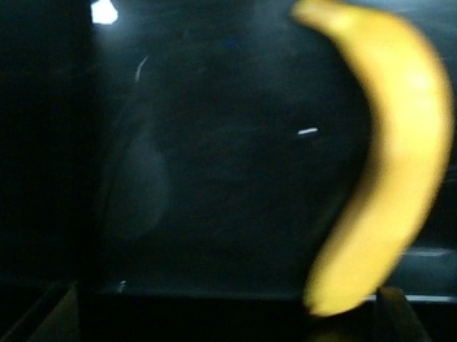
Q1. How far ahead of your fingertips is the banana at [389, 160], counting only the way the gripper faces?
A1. Approx. 111 millimetres

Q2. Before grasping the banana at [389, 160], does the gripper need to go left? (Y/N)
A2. N

